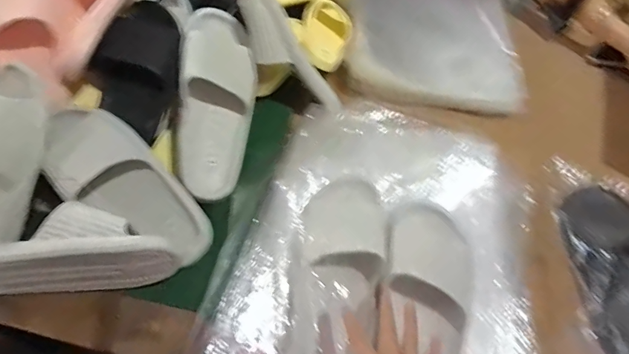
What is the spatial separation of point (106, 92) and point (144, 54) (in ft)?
0.259

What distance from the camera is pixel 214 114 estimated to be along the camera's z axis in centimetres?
57.0

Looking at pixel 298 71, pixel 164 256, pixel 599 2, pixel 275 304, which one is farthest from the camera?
pixel 599 2

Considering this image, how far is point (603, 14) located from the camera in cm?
77.5

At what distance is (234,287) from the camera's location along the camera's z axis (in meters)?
0.504

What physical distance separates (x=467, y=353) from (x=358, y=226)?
19.3 centimetres

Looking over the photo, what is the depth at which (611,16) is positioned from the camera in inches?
30.37

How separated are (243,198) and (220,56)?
211mm

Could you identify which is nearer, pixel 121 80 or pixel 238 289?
pixel 238 289

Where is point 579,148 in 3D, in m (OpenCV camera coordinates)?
(0.489, -0.054, 0.745)

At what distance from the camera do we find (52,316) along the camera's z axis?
1.551 ft

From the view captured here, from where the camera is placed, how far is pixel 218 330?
0.482 metres

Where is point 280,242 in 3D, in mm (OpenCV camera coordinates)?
(-46, 85, 521)

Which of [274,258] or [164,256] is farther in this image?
[274,258]

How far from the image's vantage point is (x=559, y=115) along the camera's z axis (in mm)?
791

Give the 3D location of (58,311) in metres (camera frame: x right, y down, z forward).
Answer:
(-0.310, 0.161, 0.476)

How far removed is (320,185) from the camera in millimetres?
571

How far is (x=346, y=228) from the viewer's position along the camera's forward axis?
1.767 feet

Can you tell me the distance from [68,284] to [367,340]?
359 mm

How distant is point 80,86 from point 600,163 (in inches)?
33.82

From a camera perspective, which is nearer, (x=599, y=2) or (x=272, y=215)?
(x=272, y=215)

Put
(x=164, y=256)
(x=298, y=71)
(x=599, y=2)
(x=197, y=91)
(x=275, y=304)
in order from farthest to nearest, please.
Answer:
(x=599, y=2) > (x=298, y=71) > (x=197, y=91) > (x=275, y=304) > (x=164, y=256)

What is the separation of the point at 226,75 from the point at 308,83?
0.460 ft
